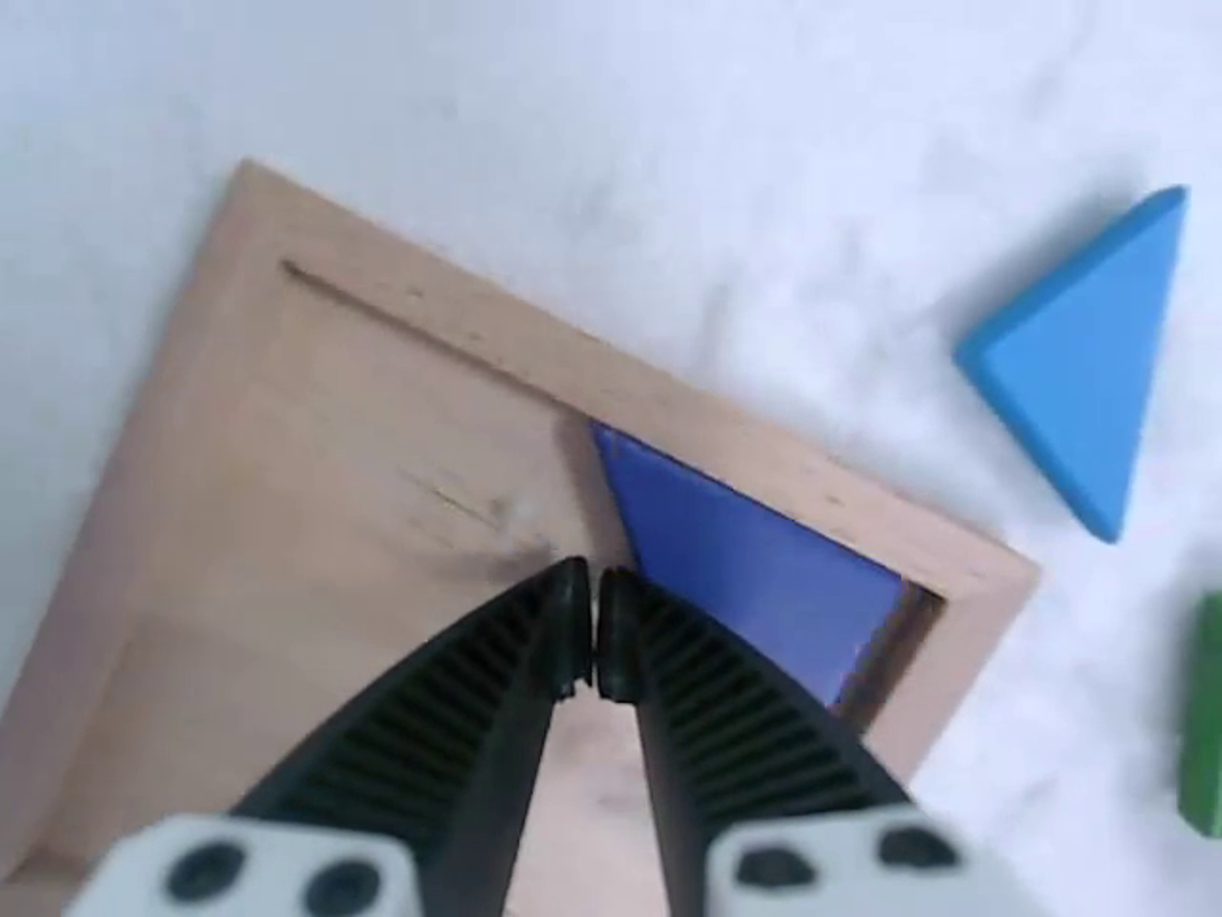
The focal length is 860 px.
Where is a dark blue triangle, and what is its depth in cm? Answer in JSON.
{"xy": [747, 562], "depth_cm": 12.1}
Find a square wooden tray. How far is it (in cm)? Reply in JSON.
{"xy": [361, 402], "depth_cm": 11.9}
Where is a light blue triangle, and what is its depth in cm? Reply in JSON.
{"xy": [1083, 373], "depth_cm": 11.2}
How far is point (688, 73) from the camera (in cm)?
11.3
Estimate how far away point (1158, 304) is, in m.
0.110
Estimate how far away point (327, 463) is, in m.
0.121
